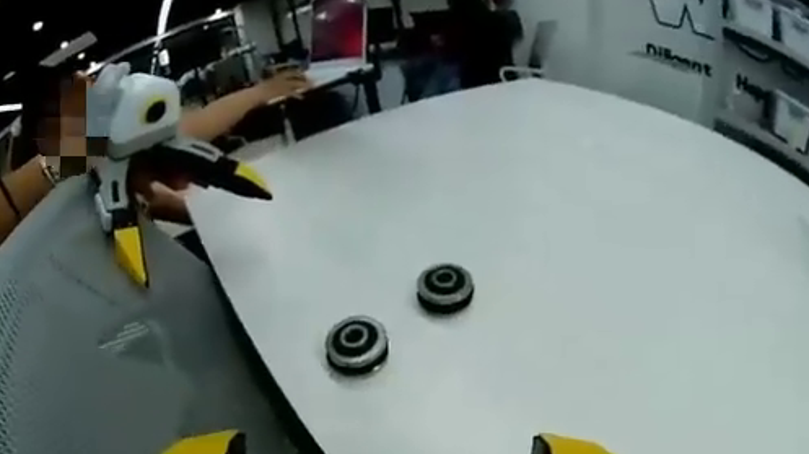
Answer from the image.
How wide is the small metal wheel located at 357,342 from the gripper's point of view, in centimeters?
4.3
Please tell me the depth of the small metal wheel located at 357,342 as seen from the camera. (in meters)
0.229
